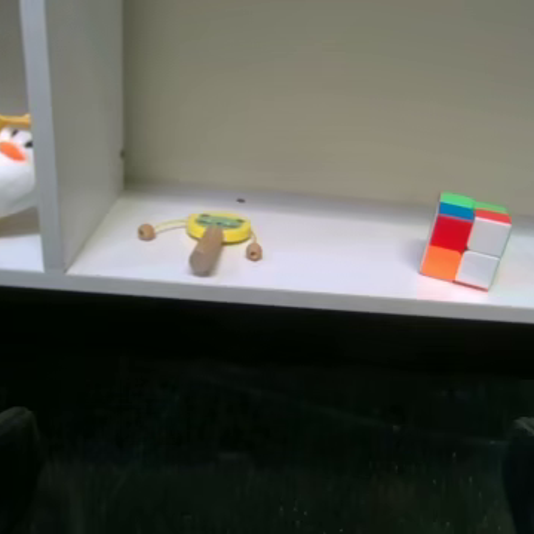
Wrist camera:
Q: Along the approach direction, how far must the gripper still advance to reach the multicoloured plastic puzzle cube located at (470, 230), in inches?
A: about 9.7 inches
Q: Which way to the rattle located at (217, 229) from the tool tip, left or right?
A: left
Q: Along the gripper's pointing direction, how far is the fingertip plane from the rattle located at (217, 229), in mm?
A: about 266 millimetres
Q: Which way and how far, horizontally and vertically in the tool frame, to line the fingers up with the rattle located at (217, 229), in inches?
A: 1.8 inches left / 2.9 inches down
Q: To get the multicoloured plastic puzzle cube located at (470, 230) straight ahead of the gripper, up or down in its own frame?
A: down
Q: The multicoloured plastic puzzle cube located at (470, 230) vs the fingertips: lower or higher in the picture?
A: higher
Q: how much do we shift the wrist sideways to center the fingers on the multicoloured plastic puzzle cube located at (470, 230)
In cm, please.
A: 13.6 centimetres right
